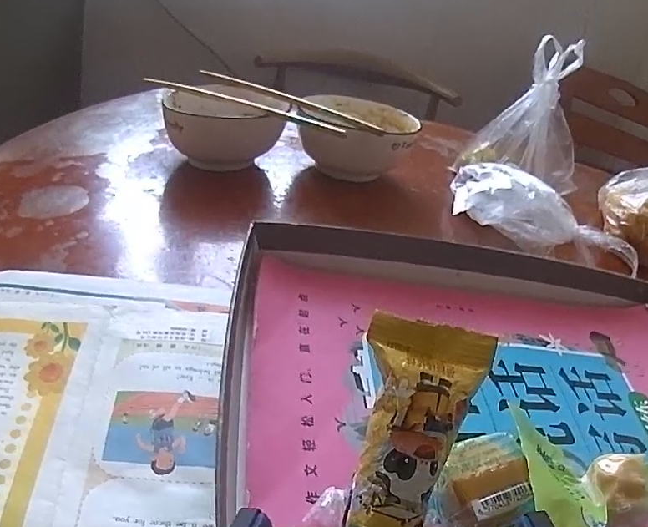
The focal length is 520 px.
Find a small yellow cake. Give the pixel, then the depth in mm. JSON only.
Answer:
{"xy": [483, 484], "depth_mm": 170}

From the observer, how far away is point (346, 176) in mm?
464

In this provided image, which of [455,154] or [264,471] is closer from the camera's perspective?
[264,471]

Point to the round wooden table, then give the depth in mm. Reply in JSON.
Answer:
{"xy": [74, 190], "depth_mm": 393}

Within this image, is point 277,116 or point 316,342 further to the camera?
point 277,116

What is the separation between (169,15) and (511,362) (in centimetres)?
121.1

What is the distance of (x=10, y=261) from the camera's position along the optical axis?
303 millimetres

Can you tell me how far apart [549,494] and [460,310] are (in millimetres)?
154

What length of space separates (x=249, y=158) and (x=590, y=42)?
1215 mm

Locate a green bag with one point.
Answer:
[574,484]

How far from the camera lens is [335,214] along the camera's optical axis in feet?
1.352

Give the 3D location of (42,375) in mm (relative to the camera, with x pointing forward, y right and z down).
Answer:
(226, -142, 47)

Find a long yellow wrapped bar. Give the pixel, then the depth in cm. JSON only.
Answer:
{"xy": [408, 442], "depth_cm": 13.5}

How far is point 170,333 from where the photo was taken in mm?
265

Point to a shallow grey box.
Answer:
(242, 316)

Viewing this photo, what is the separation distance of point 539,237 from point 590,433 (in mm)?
201

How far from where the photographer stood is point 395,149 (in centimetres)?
44.0

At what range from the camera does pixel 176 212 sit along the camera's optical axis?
1.236ft

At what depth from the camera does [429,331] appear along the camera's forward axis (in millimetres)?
152

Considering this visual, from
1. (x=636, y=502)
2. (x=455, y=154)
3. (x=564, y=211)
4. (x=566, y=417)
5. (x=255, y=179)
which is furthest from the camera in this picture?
(x=455, y=154)

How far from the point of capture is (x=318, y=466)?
0.643 feet

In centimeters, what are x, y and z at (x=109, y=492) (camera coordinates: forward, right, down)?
(18.0, -9.0, 8.6)
